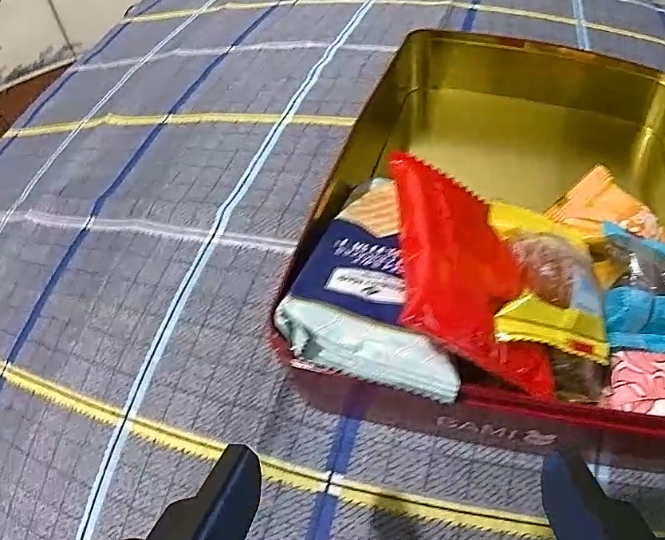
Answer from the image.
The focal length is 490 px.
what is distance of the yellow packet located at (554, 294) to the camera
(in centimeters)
14.2 cm.

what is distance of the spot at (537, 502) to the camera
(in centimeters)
15.8 cm.

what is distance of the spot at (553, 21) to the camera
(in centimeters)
38.7 cm.

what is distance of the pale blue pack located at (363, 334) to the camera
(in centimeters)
14.8 cm.

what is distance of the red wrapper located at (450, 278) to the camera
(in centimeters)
14.5 cm.

